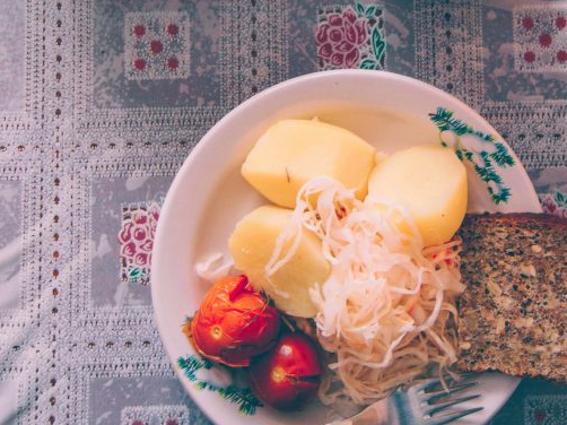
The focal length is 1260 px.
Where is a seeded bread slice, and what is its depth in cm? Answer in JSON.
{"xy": [532, 297], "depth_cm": 63.9}
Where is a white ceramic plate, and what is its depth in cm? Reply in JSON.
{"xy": [232, 199], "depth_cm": 63.9}
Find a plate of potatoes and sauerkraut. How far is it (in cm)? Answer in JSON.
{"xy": [328, 261], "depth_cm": 60.4}
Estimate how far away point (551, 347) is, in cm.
63.2
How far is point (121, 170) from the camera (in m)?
0.68
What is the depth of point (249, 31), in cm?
68.3
